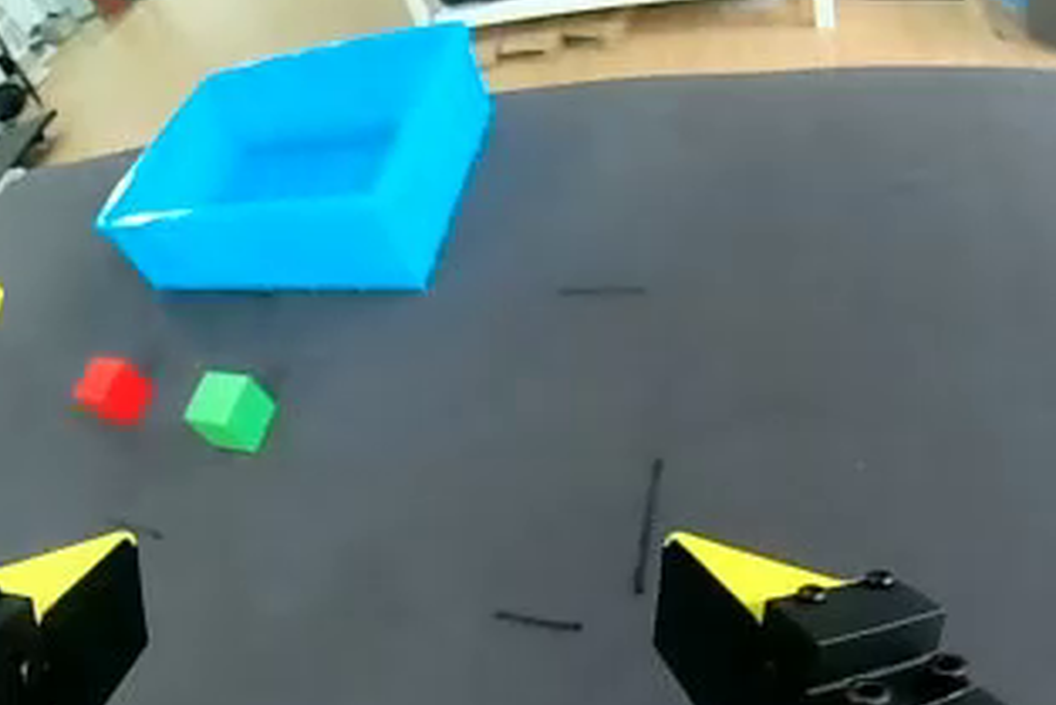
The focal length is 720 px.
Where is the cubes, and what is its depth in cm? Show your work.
Location: (224, 413)
Endpoints: (192, 391), (271, 430)
Span in pixels = sqrt((271 - 192)^2 + (430 - 391)^2) = 88 px
Actual span: about 4.6 cm
Distance from the camera = focal length * actual span / span in pixels = 720 * 4.6 / 88 = 37.6 cm
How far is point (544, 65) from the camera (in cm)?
183.8
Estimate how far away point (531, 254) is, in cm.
37.8
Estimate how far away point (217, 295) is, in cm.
46.1
